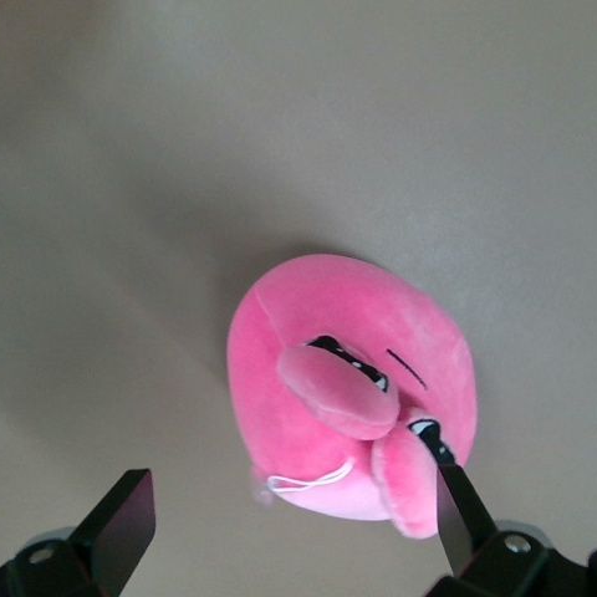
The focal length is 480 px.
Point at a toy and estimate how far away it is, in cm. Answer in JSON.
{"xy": [347, 361], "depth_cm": 23.1}
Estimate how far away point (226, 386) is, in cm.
39.4
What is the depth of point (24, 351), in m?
0.40
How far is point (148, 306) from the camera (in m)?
0.39
